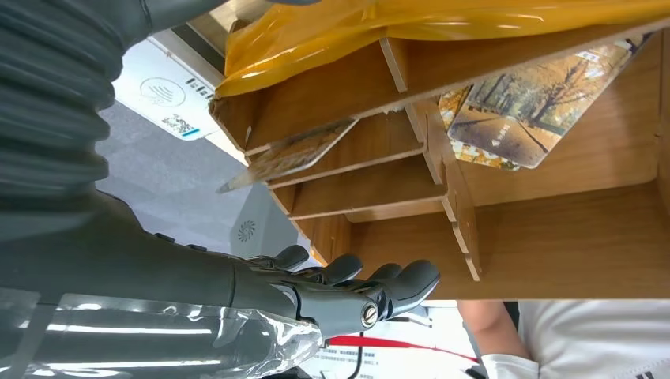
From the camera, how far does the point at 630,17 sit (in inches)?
4.17

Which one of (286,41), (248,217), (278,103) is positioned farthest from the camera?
(248,217)

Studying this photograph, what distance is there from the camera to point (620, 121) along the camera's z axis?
0.549 feet

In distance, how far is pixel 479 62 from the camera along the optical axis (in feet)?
0.421

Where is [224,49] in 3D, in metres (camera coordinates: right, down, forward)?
(-0.072, -0.095, 0.224)

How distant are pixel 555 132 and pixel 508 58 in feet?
0.255

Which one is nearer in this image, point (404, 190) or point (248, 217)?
point (404, 190)

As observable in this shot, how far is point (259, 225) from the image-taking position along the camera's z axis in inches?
54.17

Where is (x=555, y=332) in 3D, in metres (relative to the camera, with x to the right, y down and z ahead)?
(0.429, 0.270, 0.653)

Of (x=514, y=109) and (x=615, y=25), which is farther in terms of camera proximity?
(x=514, y=109)

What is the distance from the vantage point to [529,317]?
729mm

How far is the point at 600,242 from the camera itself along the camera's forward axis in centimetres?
18.4

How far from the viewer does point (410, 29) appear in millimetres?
126

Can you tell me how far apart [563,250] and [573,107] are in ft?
0.262

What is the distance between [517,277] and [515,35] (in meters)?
0.139

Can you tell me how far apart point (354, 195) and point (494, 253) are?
97 mm

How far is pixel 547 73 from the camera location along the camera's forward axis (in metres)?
0.160

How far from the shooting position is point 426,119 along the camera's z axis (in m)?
0.160

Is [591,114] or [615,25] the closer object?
[615,25]

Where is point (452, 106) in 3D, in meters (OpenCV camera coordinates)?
(0.065, -0.048, 0.186)

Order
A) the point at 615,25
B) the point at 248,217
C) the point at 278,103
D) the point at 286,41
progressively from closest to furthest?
the point at 615,25, the point at 286,41, the point at 278,103, the point at 248,217

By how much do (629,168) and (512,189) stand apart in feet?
0.189

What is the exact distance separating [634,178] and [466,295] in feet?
0.367
